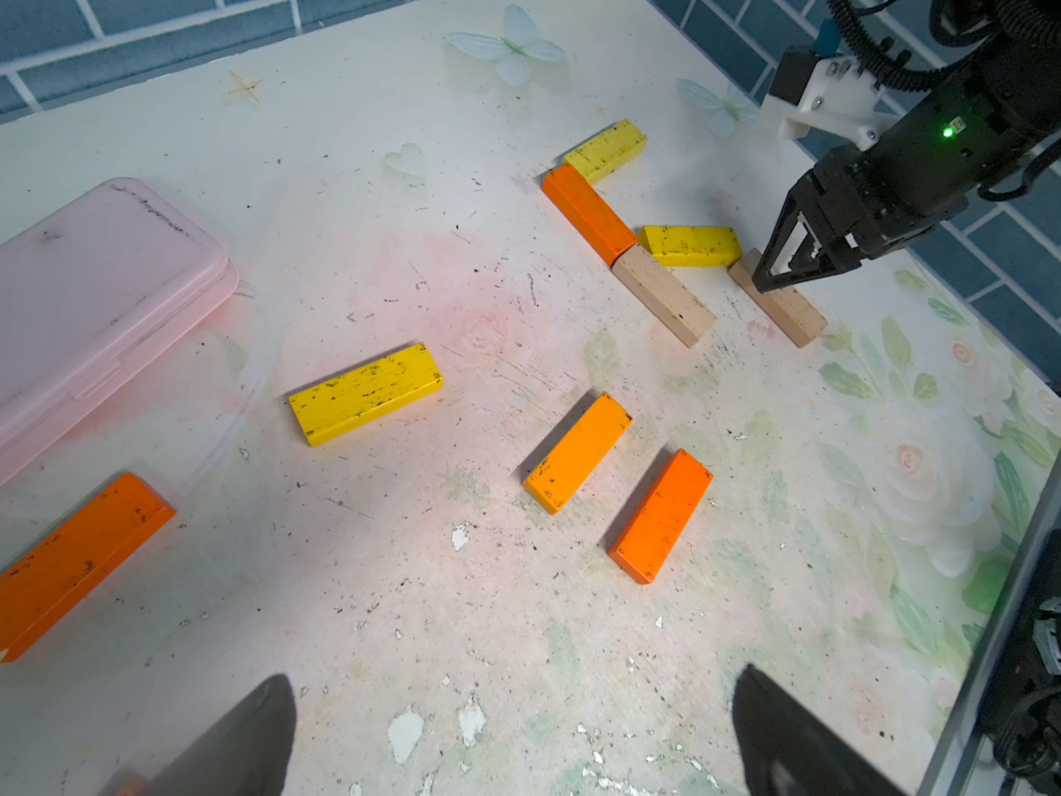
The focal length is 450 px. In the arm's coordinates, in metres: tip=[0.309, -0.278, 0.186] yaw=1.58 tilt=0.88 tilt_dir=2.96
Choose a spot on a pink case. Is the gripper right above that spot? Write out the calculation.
Pink case: pixel (49, 324)
Going straight down, the gripper lands at: (445, 643)
Error right in the image ≈ -0.217 m
Error up in the image ≈ 0.147 m
Image right, in the arm's axes = (cos(yaw), sin(yaw)) = (cos(1.58), sin(1.58)) = (-0.009, 1.000)
Image up, in the arm's axes = (-sin(yaw), cos(yaw)) = (-1.000, -0.009)
Move = error right × image right + error up × image up = -0.217 × (-0.009, 1.000) + 0.147 × (-1.000, -0.009) = (-0.145, -0.218) m
Goal = tip + move = (0.309, -0.278) + (-0.145, -0.218) = (0.164, -0.496) m
Distance to move = √((-0.145)² + (-0.218)²) = 0.262 m
Lined up (within 0.02 m)? 0.262 ≥ 0.02, so no
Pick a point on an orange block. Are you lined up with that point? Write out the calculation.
Orange block: pixel (61, 564)
Going straight down, the gripper lands at: (445, 643)
Error right in the image ≈ -0.188 m
Error up in the image ≈ 0.036 m
Image right, in the arm's axes = (cos(yaw), sin(yaw)) = (cos(1.58), sin(1.58)) = (-0.009, 1.000)
Image up, in the arm's axes = (-sin(yaw), cos(yaw)) = (-1.000, -0.009)
Move = error right × image right + error up × image up = -0.188 × (-0.009, 1.000) + 0.036 × (-1.000, -0.009) = (-0.034, -0.188) m
Goal = tip + move = (0.309, -0.278) + (-0.034, -0.188) = (0.275, -0.466) m
Distance to move = √((-0.034)² + (-0.188)²) = 0.191 m
Lined up (within 0.02 m)? 0.191 ≥ 0.02, so no
